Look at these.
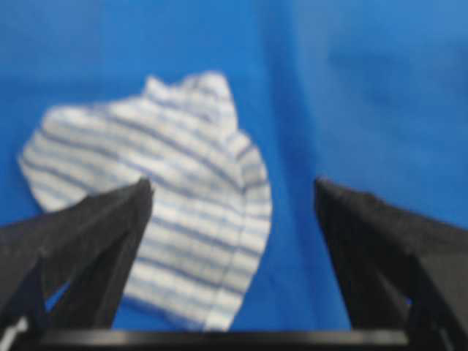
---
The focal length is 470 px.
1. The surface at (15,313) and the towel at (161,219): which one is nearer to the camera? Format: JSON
{"answer": "surface at (15,313)"}
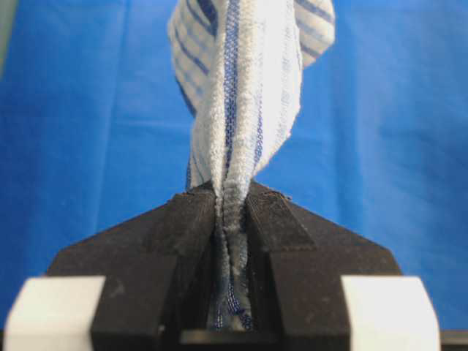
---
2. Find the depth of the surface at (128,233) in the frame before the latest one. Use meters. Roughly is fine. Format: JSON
{"answer_m": 0.14}
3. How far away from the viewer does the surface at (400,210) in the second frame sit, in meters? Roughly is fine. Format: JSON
{"answer_m": 0.12}
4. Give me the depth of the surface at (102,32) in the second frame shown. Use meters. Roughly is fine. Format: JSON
{"answer_m": 0.66}
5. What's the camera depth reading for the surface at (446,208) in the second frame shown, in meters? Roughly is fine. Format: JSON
{"answer_m": 0.55}
